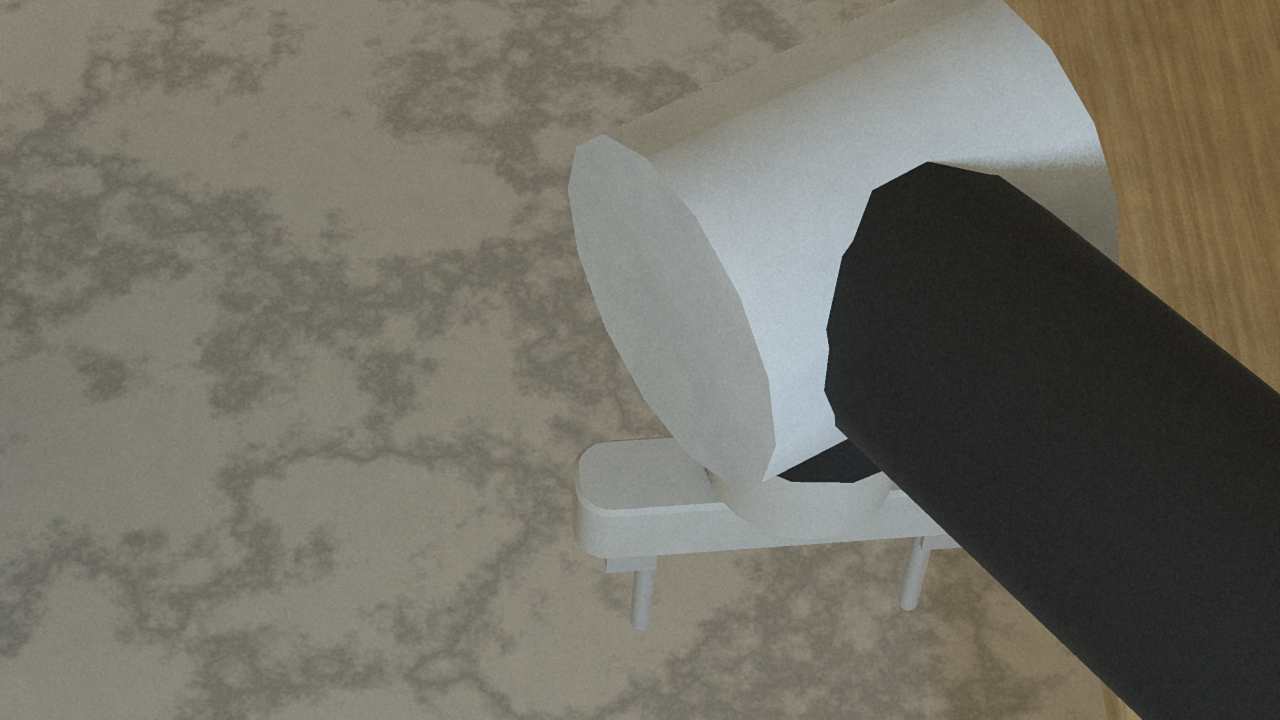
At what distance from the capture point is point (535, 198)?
2.193m

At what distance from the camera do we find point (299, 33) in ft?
7.560

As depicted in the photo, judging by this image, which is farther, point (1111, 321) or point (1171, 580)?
point (1111, 321)

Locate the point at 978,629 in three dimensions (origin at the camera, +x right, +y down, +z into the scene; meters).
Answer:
(0.230, 0.183, 1.948)

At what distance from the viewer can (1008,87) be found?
775 millimetres

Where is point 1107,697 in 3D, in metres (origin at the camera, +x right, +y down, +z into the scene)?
(0.197, 0.142, 1.205)

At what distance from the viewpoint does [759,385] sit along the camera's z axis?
75.4 cm

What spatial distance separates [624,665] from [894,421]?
121.3 cm

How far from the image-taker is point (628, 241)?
0.793m

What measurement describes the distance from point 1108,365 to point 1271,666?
9.4cm

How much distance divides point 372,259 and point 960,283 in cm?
145.6

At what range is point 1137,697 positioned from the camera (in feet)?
2.225

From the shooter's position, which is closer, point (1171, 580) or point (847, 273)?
point (1171, 580)

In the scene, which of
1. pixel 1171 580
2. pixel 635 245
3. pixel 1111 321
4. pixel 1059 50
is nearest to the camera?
pixel 1171 580

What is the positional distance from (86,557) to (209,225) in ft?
1.022

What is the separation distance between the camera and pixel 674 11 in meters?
2.320

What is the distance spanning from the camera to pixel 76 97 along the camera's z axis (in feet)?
7.414

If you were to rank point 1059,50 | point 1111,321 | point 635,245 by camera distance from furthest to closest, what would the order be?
point 1059,50 → point 635,245 → point 1111,321

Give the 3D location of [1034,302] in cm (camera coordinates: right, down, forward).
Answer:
(9.9, -1.4, 71.6)

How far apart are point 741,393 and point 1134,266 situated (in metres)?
0.597

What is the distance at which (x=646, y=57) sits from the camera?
2.287 meters
